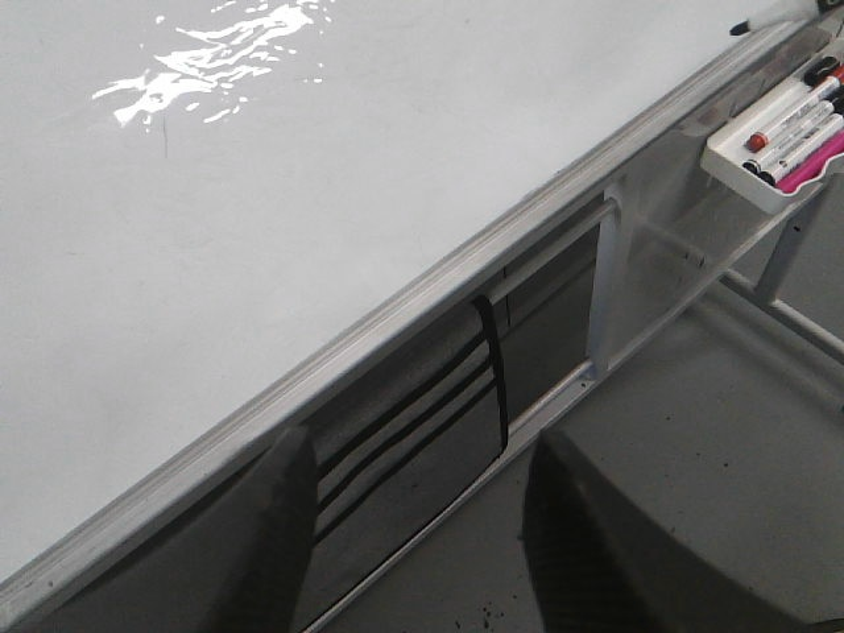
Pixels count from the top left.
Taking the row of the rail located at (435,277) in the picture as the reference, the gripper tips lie below it.
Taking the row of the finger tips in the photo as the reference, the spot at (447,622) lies below it.
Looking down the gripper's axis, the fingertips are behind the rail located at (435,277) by 237 millimeters.
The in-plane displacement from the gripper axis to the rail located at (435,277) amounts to 11 millimeters right and 46 millimeters down.
